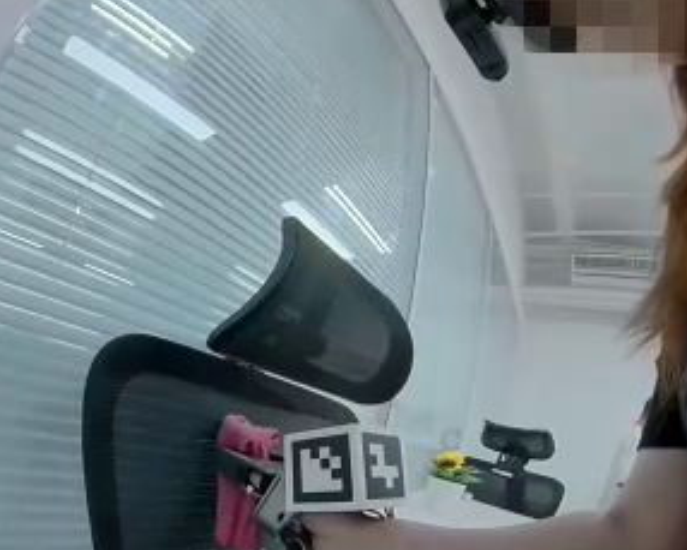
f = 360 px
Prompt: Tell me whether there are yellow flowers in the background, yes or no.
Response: Yes, there are.

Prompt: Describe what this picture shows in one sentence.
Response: An arm reaches in beside a gripper with black-and-white square markers and a pink cloth, in front of a black mesh office chair in a bright room with glass walls.

Prompt: What's nearer the camera in this picture, the chair at (x=169, y=447) or the surface at (x=121, y=267)? Reply in plain English.
Response: Between the chair at (x=169, y=447) and the surface at (x=121, y=267), the one closer to the camera is the chair at (x=169, y=447).

Prompt: Give the 3D distance separating the pink cloth at (x=234, y=519) and the chair at (x=169, y=447). Reply in plain English.
Response: Measured point to point, the pink cloth at (x=234, y=519) and the chair at (x=169, y=447) are 10.6 centimetres apart.

Prompt: Find the distance between the surface at (x=121, y=193) and the camera. Reply in plain English.
Response: The range from the camera to the surface at (x=121, y=193) is 40.2 centimetres.

Prompt: What's the depth to the pink cloth at (x=234, y=519)? Reply in plain English.
Response: The z-distance from the camera to the pink cloth at (x=234, y=519) is 30.8 centimetres.

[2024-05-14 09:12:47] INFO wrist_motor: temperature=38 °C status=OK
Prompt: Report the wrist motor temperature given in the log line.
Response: The wrist motor temperature is 38 °C.

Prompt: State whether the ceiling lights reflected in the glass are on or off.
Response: They are on.

